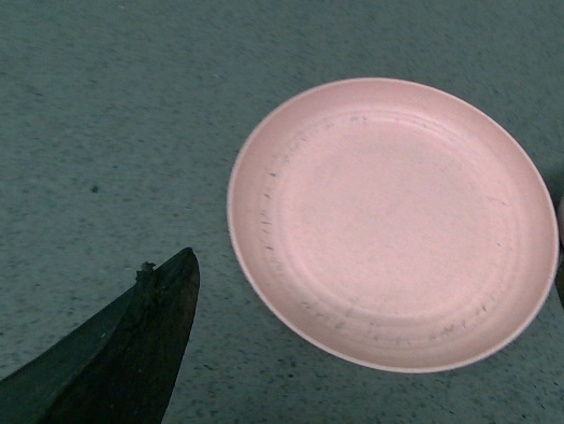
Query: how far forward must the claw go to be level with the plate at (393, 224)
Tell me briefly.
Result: Roughly 17.4 cm ahead of the tips.
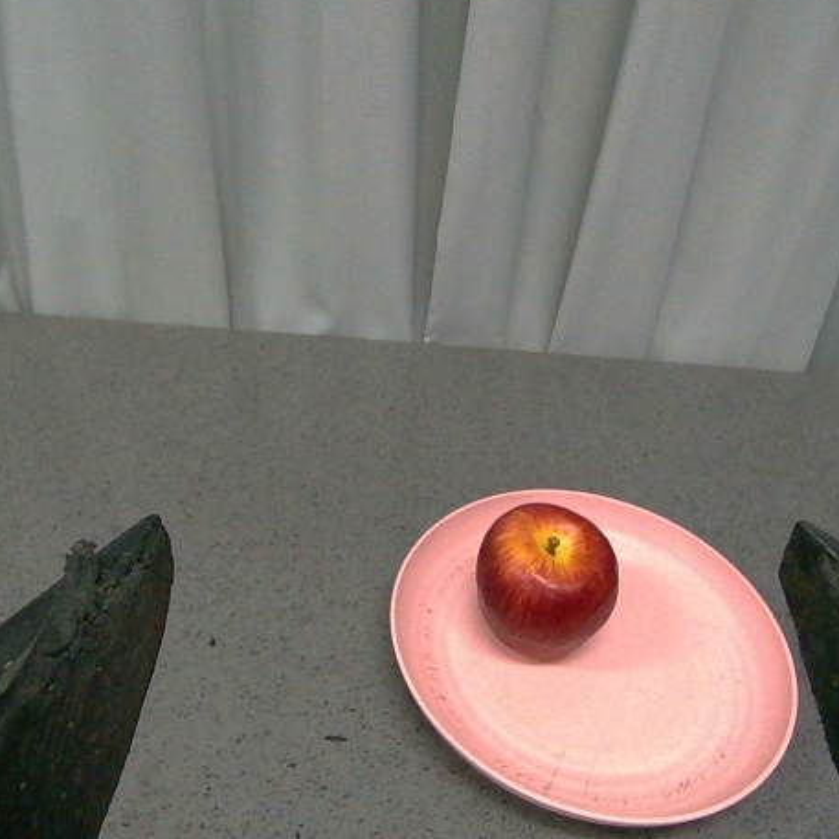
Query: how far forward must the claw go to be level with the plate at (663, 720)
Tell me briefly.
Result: Roughly 17.8 cm ahead of the tips.
